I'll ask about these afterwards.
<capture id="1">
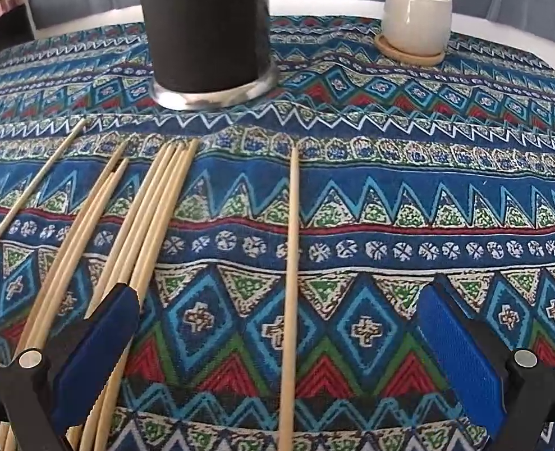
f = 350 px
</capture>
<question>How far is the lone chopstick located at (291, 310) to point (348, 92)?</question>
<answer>Approximately 20.1cm.</answer>
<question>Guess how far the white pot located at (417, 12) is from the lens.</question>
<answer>Approximately 27.4cm.</answer>
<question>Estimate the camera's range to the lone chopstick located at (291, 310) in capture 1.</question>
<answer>Approximately 14.7cm.</answer>
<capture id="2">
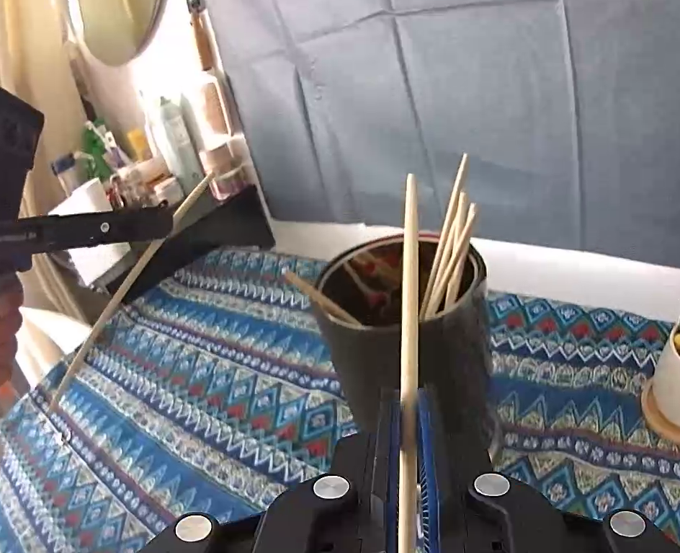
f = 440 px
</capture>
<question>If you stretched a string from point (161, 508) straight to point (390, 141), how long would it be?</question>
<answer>Approximately 51.8cm.</answer>
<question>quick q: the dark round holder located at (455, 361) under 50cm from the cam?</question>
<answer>Yes.</answer>
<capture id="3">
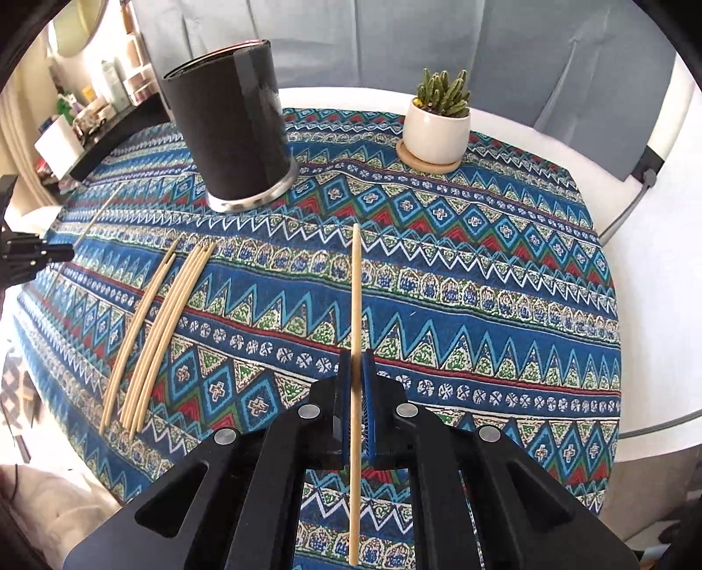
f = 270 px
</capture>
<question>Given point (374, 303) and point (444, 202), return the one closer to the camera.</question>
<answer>Point (374, 303).</answer>
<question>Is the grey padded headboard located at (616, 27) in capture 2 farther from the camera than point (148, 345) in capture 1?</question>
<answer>Yes.</answer>
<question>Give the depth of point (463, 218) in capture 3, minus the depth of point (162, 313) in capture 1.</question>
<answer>10.4cm.</answer>
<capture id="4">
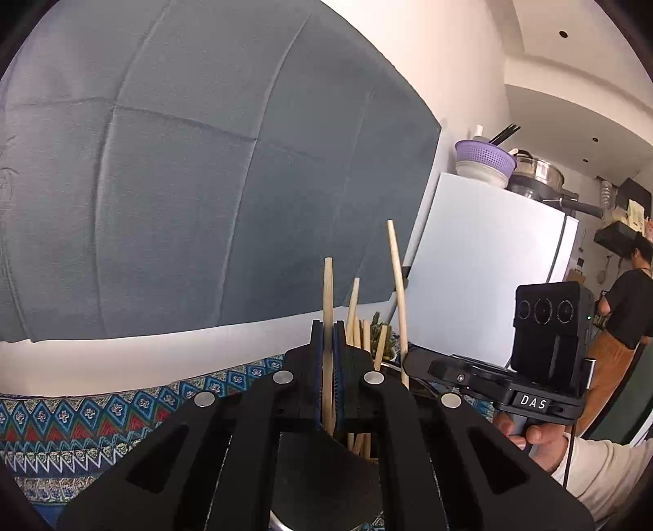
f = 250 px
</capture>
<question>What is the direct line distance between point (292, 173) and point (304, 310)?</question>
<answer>Approximately 29.1cm.</answer>
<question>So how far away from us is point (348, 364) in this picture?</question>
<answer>Approximately 8.7cm.</answer>
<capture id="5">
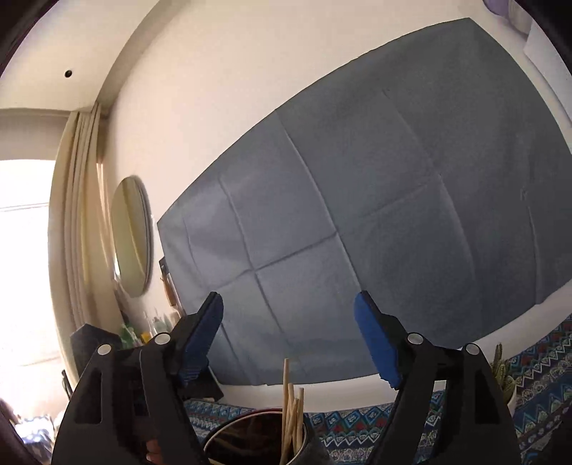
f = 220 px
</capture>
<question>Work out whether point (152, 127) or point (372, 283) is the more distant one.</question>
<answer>Point (152, 127).</answer>
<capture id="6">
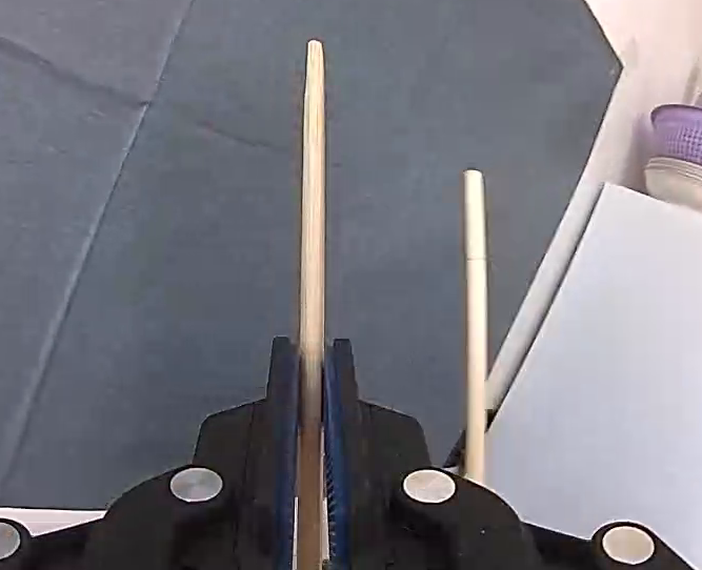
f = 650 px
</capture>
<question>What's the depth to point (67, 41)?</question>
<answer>Approximately 30.2cm.</answer>
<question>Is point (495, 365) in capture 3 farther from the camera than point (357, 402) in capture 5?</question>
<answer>No.</answer>
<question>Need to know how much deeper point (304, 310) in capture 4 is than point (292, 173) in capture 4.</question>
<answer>Approximately 16.0cm.</answer>
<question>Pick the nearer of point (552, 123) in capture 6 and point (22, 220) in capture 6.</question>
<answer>Point (22, 220) in capture 6.</answer>
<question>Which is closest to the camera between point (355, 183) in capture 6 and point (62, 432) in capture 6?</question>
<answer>Point (62, 432) in capture 6.</answer>
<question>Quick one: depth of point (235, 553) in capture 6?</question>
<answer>Approximately 7.5cm.</answer>
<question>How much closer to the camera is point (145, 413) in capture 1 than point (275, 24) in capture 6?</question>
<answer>27.2cm.</answer>
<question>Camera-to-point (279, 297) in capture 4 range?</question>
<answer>Approximately 47.2cm.</answer>
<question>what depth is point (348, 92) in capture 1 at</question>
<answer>Approximately 27.2cm.</answer>
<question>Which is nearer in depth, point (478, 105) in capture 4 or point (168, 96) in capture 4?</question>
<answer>Point (168, 96) in capture 4.</answer>
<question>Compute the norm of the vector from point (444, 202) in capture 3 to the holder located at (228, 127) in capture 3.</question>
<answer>Approximately 22.4cm.</answer>
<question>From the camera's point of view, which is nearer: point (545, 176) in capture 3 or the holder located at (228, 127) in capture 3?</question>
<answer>The holder located at (228, 127) in capture 3.</answer>
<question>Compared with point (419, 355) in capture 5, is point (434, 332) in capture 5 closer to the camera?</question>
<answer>No.</answer>
